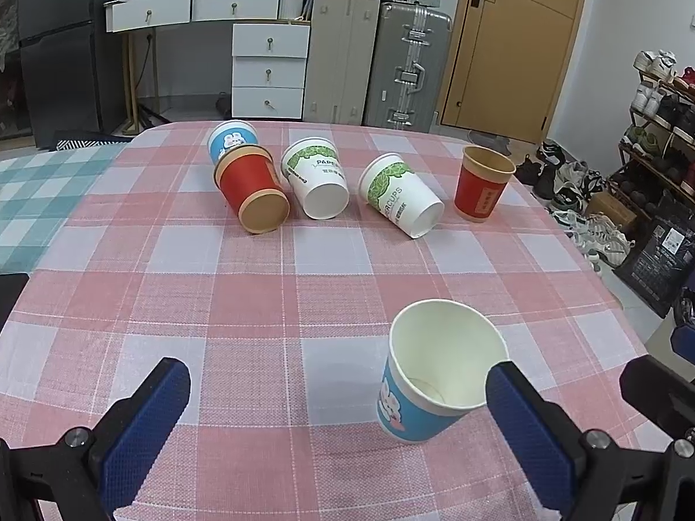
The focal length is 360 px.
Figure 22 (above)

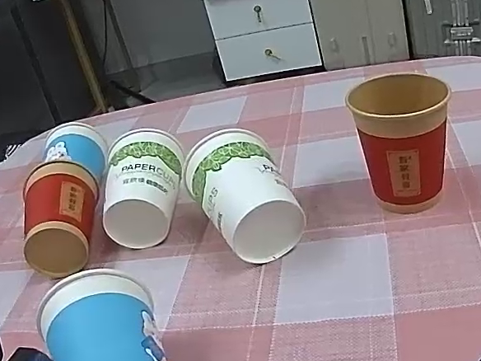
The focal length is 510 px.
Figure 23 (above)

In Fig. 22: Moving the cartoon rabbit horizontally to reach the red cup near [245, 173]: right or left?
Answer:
Left.
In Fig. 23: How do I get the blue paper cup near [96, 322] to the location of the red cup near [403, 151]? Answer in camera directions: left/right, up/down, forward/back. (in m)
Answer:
0.179 m to the right, 0.098 m up and 0.079 m forward.
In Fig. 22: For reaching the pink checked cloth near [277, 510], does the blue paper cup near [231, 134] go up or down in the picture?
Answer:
Down.
